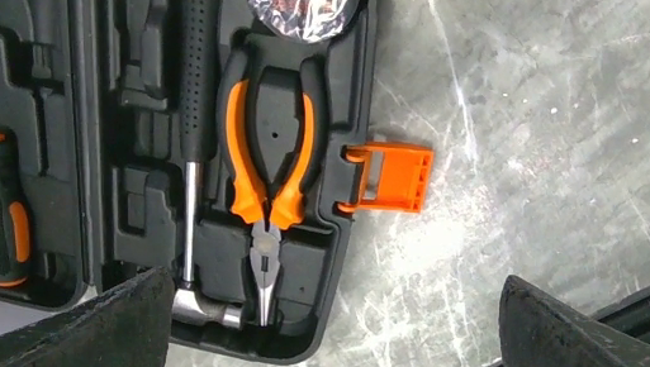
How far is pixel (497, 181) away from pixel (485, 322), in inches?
approximately 3.6 inches
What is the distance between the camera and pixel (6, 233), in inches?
approximately 13.3 inches
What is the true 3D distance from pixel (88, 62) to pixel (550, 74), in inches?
approximately 9.2 inches
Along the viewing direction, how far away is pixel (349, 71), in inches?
approximately 10.4 inches
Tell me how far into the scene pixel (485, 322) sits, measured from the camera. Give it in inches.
approximately 12.8 inches
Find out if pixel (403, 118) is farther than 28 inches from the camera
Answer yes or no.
no
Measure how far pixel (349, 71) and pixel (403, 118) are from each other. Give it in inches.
approximately 1.8 inches
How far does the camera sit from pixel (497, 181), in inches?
approximately 11.6 inches
